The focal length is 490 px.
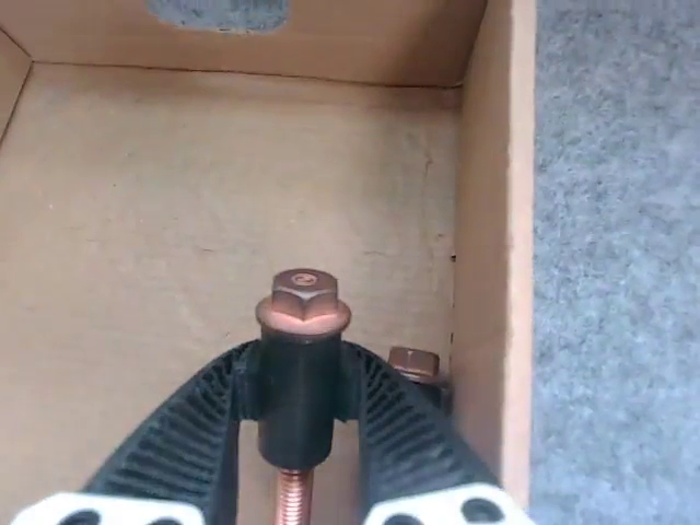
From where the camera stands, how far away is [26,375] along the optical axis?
7.03 inches

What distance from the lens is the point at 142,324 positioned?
17.8cm

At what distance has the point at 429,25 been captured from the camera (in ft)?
0.536

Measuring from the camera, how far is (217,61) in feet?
0.647

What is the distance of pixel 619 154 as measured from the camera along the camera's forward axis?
17.1 centimetres

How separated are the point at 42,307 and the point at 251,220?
85 mm

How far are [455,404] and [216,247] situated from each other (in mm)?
101

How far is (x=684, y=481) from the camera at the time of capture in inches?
5.61

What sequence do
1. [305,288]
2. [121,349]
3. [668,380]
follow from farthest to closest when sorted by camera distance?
[121,349]
[668,380]
[305,288]

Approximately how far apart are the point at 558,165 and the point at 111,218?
16.8 cm

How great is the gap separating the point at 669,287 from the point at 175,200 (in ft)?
0.577

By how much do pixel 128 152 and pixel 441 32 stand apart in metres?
0.129

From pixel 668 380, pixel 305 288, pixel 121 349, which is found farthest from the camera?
pixel 121 349

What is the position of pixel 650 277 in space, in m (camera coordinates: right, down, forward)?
(0.094, 0.005, 0.159)

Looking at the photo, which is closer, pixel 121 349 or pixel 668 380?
pixel 668 380

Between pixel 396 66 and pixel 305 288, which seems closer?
pixel 305 288

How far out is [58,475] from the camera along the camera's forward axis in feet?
0.548

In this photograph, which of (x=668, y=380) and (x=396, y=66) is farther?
(x=396, y=66)

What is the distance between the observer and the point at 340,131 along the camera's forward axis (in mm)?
191

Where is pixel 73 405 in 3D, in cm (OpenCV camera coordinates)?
(-9.9, 5.0, 17.3)

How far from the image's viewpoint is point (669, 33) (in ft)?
0.599

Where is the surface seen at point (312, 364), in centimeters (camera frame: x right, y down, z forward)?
(-1.0, 2.3, 10.9)

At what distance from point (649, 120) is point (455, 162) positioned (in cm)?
6.8
